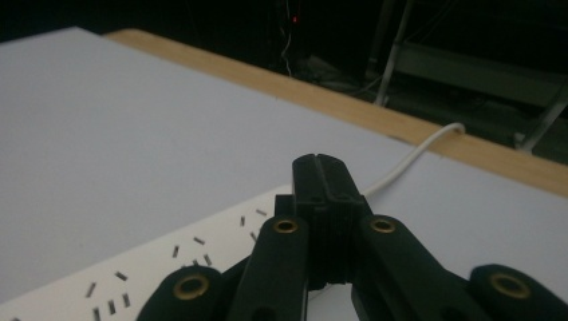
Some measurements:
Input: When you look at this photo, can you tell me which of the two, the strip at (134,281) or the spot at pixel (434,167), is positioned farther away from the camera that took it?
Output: The spot at pixel (434,167).
